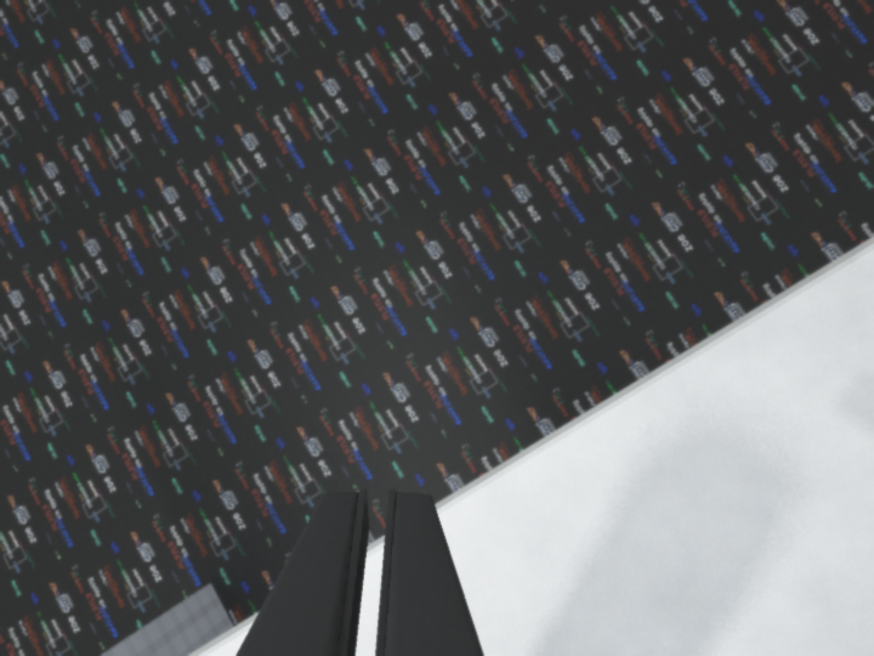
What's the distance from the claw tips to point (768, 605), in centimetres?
22 centimetres.
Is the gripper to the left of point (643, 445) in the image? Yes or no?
Yes.
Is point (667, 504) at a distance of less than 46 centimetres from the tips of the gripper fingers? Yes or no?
Yes.
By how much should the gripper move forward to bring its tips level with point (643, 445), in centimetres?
12 centimetres.
